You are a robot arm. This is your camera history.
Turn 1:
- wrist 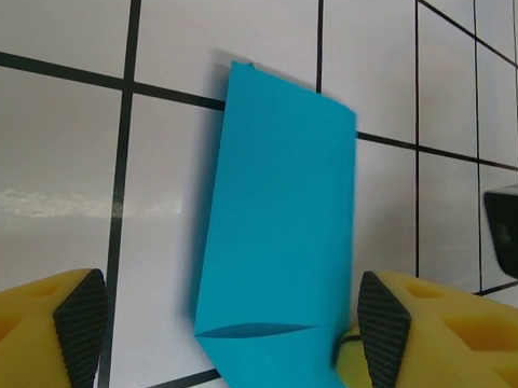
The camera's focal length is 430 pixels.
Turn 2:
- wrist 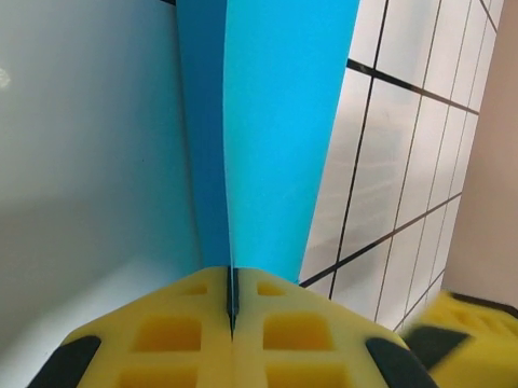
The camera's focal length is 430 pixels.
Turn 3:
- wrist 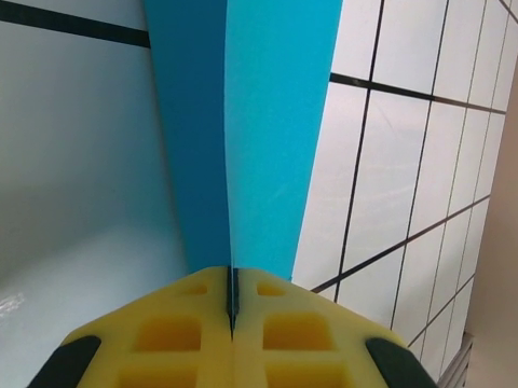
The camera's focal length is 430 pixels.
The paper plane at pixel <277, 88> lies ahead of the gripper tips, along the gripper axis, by 6.1 centimetres.
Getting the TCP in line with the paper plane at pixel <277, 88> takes 1.5 centimetres right and 2.4 centimetres up.
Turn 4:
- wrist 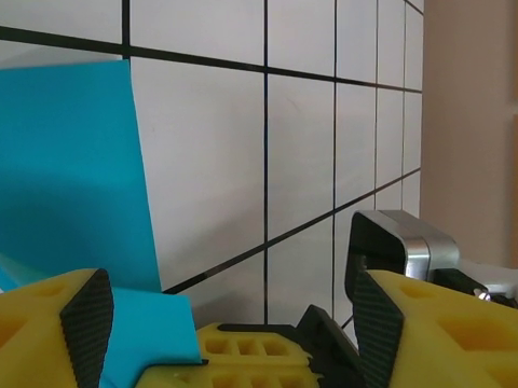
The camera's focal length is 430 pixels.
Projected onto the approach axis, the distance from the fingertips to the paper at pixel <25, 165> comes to 4.3 centimetres.
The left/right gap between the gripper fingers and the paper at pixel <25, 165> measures 6.3 centimetres left.
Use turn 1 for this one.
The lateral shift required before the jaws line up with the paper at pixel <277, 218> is 2.0 centimetres right.
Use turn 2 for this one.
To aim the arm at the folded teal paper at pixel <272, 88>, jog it 1.2 centimetres right and 2.6 centimetres up.
